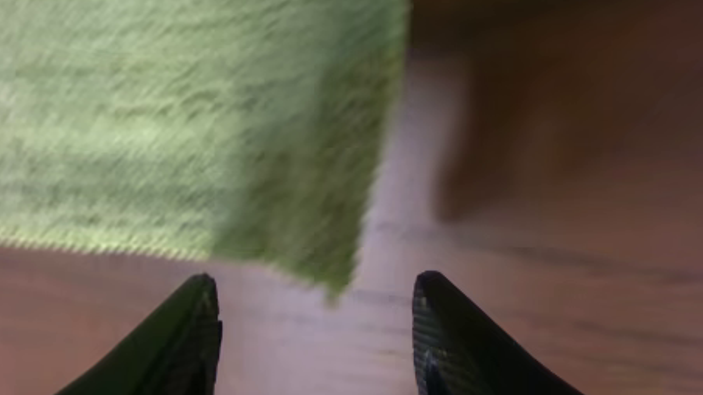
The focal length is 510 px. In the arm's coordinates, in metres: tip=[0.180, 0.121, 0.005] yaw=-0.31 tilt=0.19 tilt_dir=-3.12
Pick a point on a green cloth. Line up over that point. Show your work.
Green cloth: pixel (112, 20)
Spot straight below the gripper: (326, 236)
Offset right in the picture ≈ -0.039 m
Offset up in the picture ≈ 0.049 m
Picture right, in the arm's axes = (cos(yaw), sin(yaw)) = (cos(-0.31), sin(-0.31)) = (0.952, -0.305)
Picture up, in the arm's axes = (-sin(yaw), cos(yaw)) = (0.305, 0.952)
Move = offset right × picture right + offset up × picture up = -0.039 × (0.952, -0.305) + 0.049 × (0.305, 0.952) = (-0.022, 0.059) m
New position = tip + move = (0.180, 0.121) + (-0.022, 0.059) = (0.158, 0.180) m
Length of the move = √((-0.022)² + 0.059²) = 0.063 m
Already lined up (within 0.02 m)? 0.063 ≥ 0.02, so no
